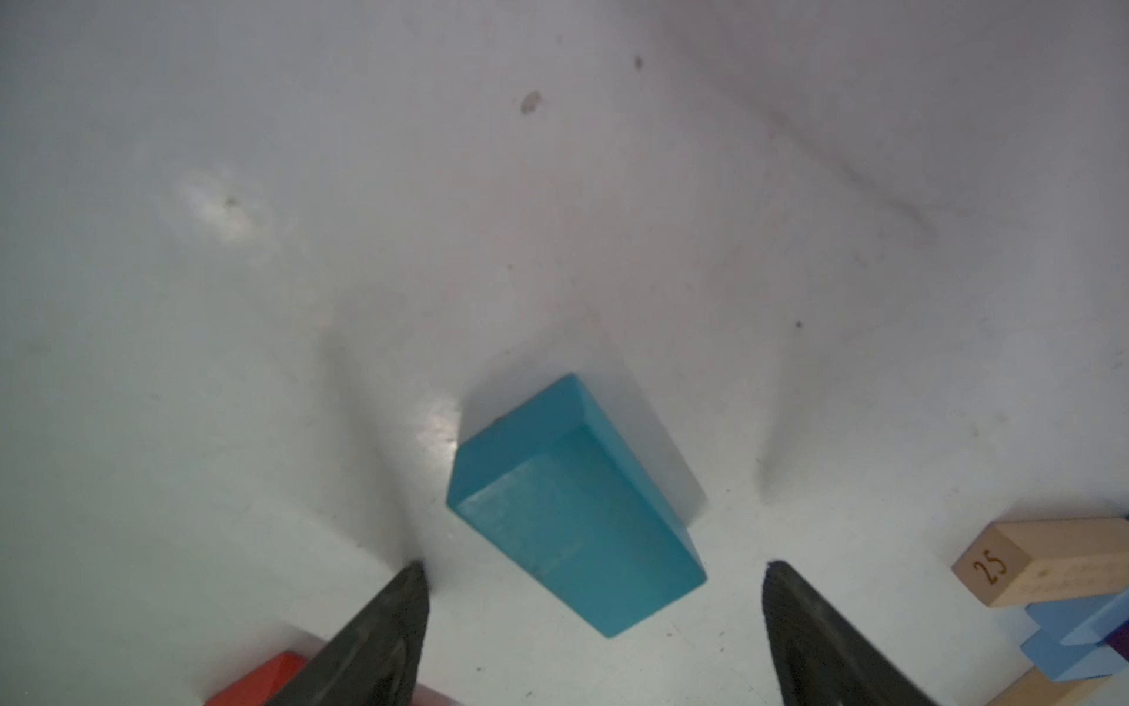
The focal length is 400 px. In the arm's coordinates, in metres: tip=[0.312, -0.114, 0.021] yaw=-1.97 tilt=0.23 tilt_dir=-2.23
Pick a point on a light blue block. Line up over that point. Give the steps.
Light blue block: pixel (554, 491)
Where the gripper would land: (576, 576)
Error right in the picture ≈ -0.005 m
Error up in the picture ≈ 0.033 m
Picture right, in the arm's axes = (cos(yaw), sin(yaw)) = (cos(-1.97), sin(-1.97)) = (-0.389, -0.921)
Picture up, in the arm's axes = (-sin(yaw), cos(yaw)) = (0.921, -0.389)
Move = error right × picture right + error up × picture up = -0.005 × (-0.389, -0.921) + 0.033 × (0.921, -0.389) = (0.032, -0.008) m
Target = tip + move = (0.312, -0.114) + (0.032, -0.008) = (0.344, -0.122) m
Length of the move = √(0.032² + (-0.008)²) = 0.033 m
Lined up already (within 0.02 m)? 0.033 ≥ 0.02, so no
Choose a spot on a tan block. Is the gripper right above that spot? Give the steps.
Tan block: pixel (1017, 555)
Where the gripper would land: (576, 576)
Error right in the picture ≈ 0.150 m
Error up in the picture ≈ -0.031 m, after correcting for the viewing angle (in raw pixels, the point is above the landing spot)
Picture right, in the arm's axes = (cos(yaw), sin(yaw)) = (cos(-1.97), sin(-1.97)) = (-0.389, -0.921)
Picture up, in the arm's axes = (-sin(yaw), cos(yaw)) = (0.921, -0.389)
Move = error right × picture right + error up × picture up = 0.150 × (-0.389, -0.921) + (-0.031) × (0.921, -0.389) = (-0.087, -0.126) m
Target = tip + move = (0.312, -0.114) + (-0.087, -0.126) = (0.225, -0.240) m
Length of the move = √((-0.087)² + (-0.126)²) = 0.153 m
Lined up (within 0.02 m)? 0.153 ≥ 0.02, so no
